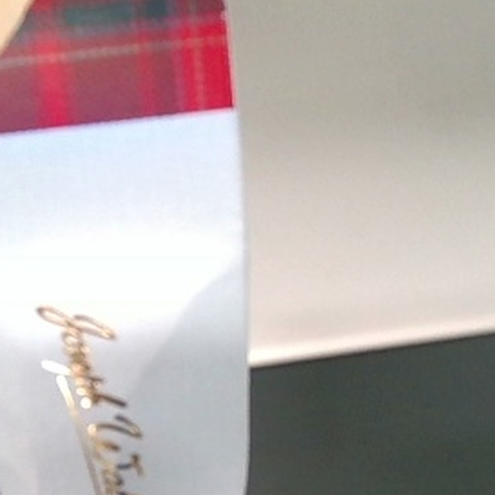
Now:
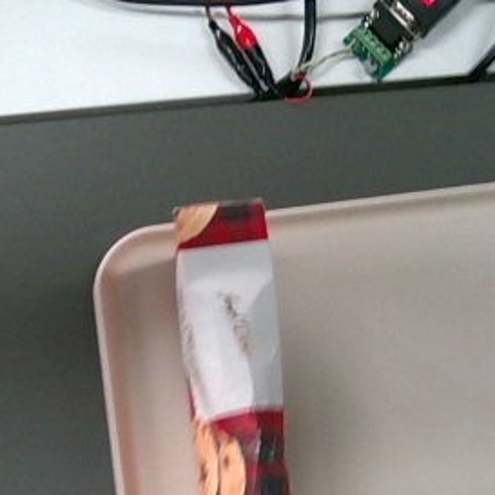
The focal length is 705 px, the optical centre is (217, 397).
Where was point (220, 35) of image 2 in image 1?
out of view
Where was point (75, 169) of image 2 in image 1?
out of view
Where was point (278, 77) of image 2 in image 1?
out of view
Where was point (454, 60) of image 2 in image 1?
out of view
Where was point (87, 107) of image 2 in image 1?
out of view
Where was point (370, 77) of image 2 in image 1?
out of view
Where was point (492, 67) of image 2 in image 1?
out of view
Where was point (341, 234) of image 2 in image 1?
out of view
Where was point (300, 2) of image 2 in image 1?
out of view
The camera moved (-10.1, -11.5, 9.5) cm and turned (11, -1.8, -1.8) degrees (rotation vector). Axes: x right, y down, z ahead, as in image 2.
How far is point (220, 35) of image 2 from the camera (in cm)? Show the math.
Match in image 1: out of view, so can't triangulate
Depth by eye: about 40.4 cm
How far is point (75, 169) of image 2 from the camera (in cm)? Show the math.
Match in image 1: out of view, so can't triangulate
Depth by eye: about 37.5 cm
